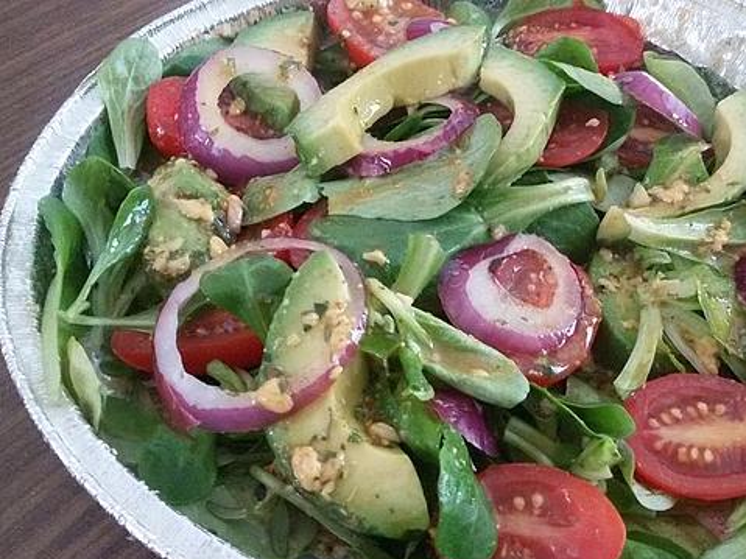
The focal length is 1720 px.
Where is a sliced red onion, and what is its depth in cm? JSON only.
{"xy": [243, 405], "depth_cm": 43.9}
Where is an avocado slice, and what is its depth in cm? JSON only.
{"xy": [332, 416], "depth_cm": 44.0}
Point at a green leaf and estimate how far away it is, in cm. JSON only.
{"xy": [59, 285], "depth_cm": 47.6}
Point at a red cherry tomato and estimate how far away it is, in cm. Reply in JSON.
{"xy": [545, 533], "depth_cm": 44.1}
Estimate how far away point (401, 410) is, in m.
0.45
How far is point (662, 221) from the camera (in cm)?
50.4
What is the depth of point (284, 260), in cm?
47.4
